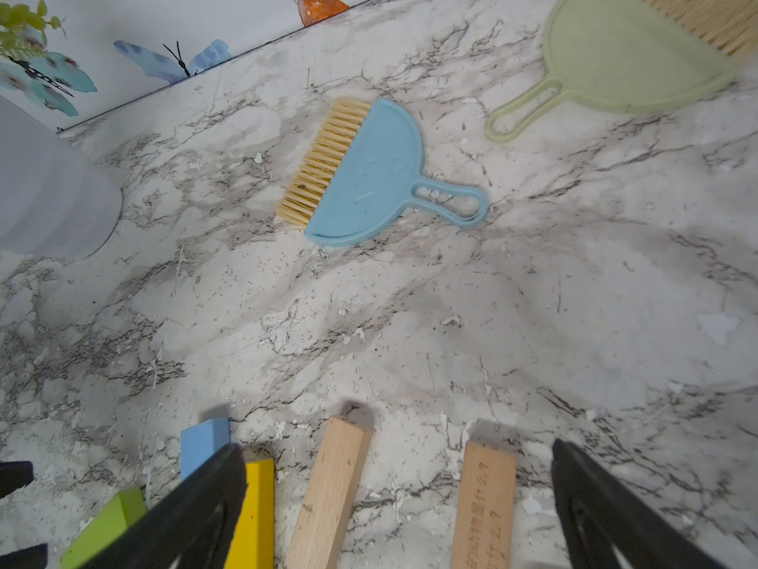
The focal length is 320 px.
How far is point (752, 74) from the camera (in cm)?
17.9
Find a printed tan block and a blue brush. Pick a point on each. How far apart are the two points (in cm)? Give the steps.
Printed tan block: at (482, 503), depth ≈ 15.3 cm
Blue brush: at (364, 176), depth ≈ 24.3 cm
Offset in the image plane ≈ 18.5 cm
Depth offset = 24.3 - 15.3 = 9.0 cm
Straight-line distance = √(offset in the image plane² + depth offset²) = √(18.5² + 9.0²) = 20.6 cm
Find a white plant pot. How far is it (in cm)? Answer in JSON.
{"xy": [16, 181], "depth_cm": 25.6}
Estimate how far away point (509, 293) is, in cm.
18.9
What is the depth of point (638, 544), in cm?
6.4
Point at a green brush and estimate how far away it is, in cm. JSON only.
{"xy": [622, 60], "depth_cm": 20.1}
